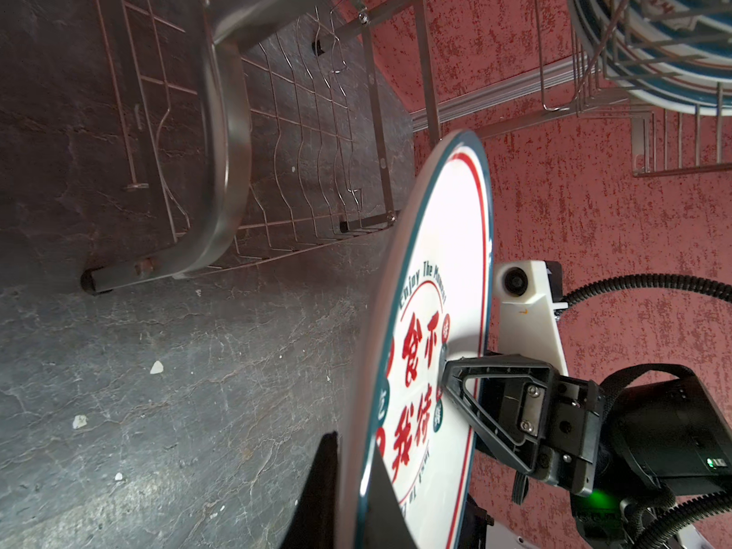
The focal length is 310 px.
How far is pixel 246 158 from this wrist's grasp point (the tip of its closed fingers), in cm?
9.7

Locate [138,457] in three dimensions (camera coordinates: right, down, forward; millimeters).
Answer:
(-153, 115, 199)

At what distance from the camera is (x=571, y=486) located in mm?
193

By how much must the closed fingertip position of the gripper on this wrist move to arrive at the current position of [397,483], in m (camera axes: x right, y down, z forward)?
(0.019, 0.032, 0.036)

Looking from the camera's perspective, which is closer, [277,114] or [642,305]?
[277,114]

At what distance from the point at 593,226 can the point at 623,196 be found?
0.236 ft

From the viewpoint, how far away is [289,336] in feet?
1.102

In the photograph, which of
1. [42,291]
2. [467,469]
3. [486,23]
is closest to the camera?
[42,291]

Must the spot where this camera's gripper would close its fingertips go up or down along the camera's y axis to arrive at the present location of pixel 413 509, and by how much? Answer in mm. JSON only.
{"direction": "down", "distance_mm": 59}

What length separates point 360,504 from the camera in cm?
6.1

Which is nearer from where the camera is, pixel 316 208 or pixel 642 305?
pixel 316 208

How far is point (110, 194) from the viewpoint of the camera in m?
0.192

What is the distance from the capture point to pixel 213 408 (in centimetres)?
25.0

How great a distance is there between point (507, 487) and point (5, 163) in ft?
2.955

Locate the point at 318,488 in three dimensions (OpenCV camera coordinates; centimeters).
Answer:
(-1.1, 4.7, 7.2)

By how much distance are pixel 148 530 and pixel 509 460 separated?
0.795 ft

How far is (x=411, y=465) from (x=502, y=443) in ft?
0.269

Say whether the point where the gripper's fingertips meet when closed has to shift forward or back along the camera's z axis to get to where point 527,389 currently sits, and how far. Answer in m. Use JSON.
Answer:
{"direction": "forward", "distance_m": 0.115}

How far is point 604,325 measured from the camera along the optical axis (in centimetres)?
64.7

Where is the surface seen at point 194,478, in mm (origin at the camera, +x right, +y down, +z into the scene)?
(-134, 148, 231)

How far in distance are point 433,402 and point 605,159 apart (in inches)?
28.56

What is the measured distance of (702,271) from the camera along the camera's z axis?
1.929ft

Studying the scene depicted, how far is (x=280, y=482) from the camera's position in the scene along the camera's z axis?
310 mm

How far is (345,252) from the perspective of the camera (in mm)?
455

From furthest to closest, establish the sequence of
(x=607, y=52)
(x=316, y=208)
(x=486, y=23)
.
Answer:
1. (x=486, y=23)
2. (x=316, y=208)
3. (x=607, y=52)

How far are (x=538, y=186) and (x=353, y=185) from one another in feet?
1.531

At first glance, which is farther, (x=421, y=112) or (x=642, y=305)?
(x=421, y=112)
